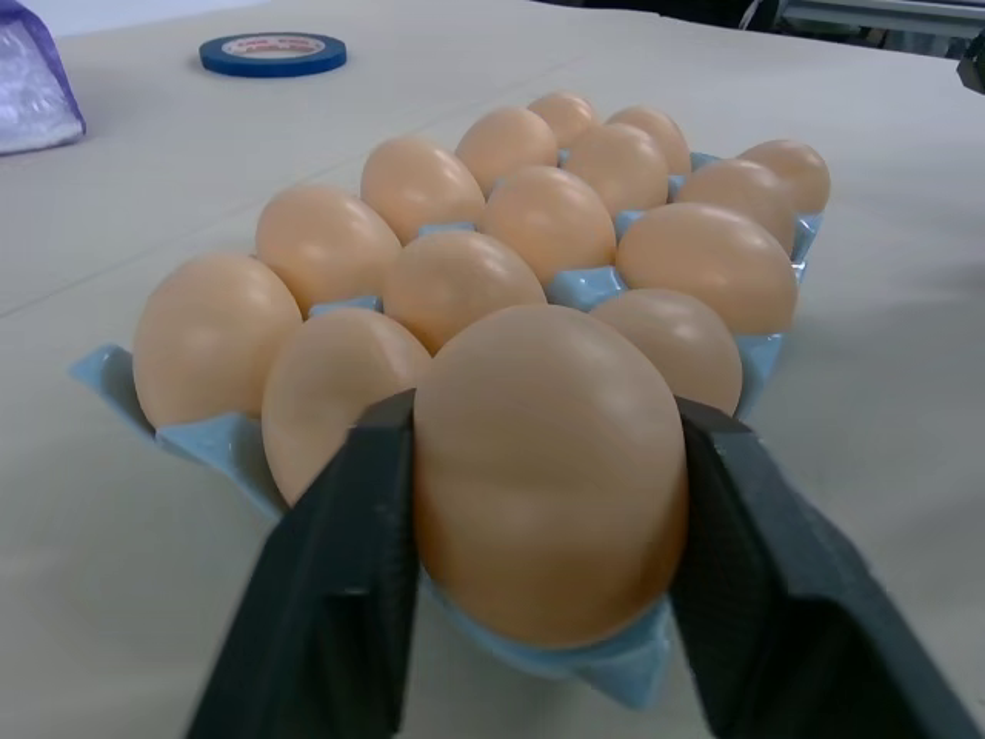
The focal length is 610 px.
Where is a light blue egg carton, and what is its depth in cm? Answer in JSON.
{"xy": [199, 441], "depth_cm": 12.2}
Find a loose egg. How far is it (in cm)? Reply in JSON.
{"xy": [547, 462], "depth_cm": 7.4}
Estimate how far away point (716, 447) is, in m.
0.07
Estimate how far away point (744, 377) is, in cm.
14.9
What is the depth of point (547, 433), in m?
0.07
